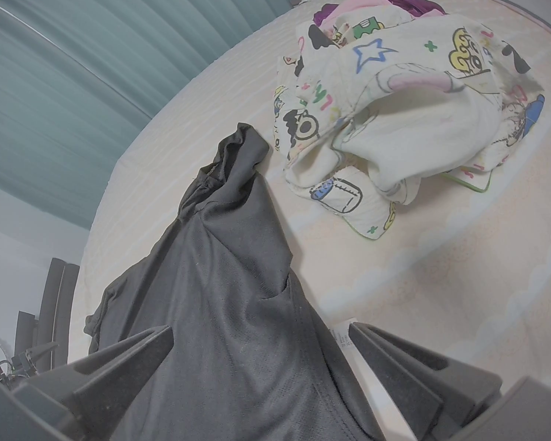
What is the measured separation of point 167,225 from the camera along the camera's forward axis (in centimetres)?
29.1

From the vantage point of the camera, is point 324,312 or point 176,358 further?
point 176,358

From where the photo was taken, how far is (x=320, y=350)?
0.11 meters

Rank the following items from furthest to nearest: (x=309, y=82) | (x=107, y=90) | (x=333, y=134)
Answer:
(x=107, y=90)
(x=309, y=82)
(x=333, y=134)

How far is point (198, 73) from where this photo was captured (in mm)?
1116

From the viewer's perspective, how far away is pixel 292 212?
18.8cm

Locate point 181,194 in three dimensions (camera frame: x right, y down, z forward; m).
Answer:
(-0.162, -0.047, 0.309)

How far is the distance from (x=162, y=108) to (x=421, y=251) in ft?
4.28

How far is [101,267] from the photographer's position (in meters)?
0.40

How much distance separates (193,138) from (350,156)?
39.0cm

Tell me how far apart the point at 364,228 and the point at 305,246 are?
5.4cm

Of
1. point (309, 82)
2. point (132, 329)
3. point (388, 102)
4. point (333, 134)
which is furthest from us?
point (132, 329)

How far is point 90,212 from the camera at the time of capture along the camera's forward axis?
1.56m

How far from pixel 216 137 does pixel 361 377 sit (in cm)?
39.1

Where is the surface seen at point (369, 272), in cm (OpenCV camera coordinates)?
(7.0, 3.7, 13.3)

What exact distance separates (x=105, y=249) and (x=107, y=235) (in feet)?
0.22

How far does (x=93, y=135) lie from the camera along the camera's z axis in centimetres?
107.2

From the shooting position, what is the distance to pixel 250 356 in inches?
4.95

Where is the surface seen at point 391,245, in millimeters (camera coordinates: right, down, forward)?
(88, 18, 134)

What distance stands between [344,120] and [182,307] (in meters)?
0.24

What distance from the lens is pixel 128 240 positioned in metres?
0.36

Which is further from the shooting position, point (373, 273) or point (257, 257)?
point (257, 257)

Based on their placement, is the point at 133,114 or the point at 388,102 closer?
the point at 388,102
